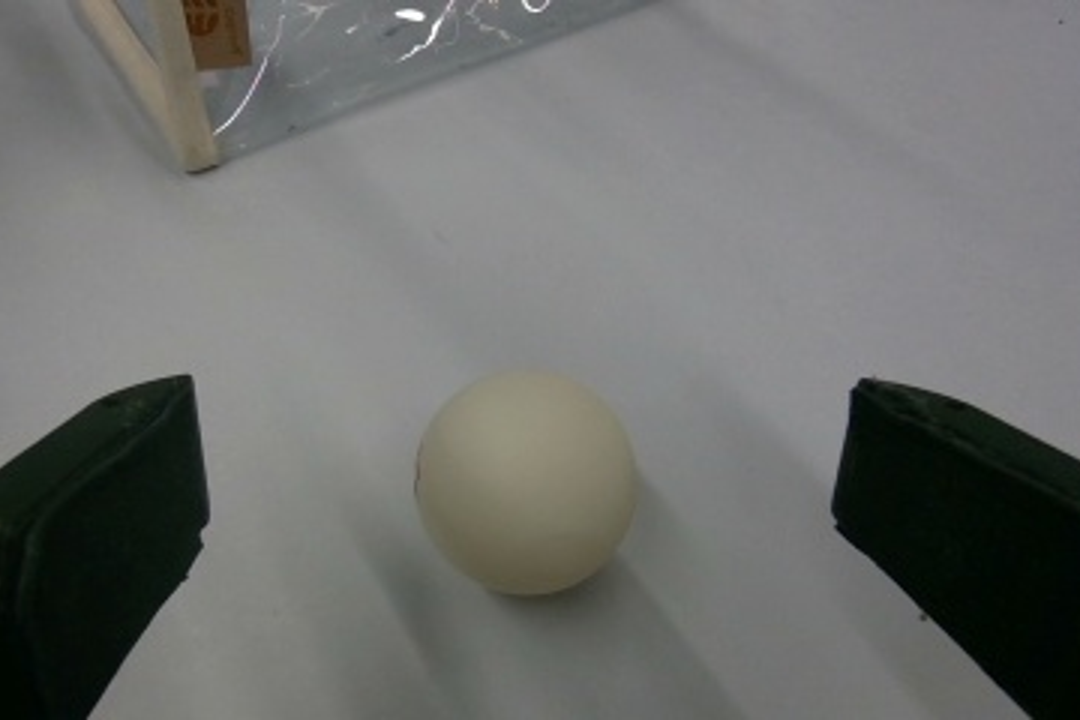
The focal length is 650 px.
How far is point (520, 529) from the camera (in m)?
0.10
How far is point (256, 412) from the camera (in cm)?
15.1
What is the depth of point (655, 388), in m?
0.15
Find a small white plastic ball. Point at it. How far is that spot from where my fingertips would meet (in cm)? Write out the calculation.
Where the fingertips would meet: pixel (515, 397), depth ≈ 11.2 cm
Small white plastic ball: pixel (523, 484), depth ≈ 10.2 cm
Forward = object depth - fingertip depth = 10.2 - 11.2 = -1.0 cm
Right of the fingertips ≈ 0.1 cm
Down from the fingertips ≈ 1.3 cm
Total distance = √(forward² + right² + down²) = √((-1.0)² + 0.1² + 1.3²) = 1.6 cm
